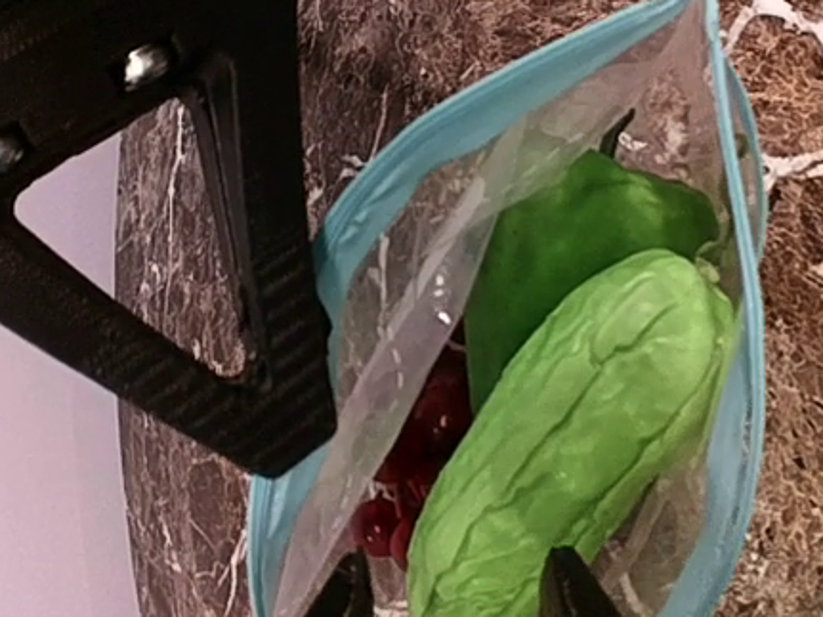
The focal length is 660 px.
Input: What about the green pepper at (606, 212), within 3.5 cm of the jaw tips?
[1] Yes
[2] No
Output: [2] No
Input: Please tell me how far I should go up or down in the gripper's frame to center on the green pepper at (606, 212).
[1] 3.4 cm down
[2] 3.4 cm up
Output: [2] 3.4 cm up
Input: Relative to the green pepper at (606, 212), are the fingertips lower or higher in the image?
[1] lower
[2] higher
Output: [1] lower
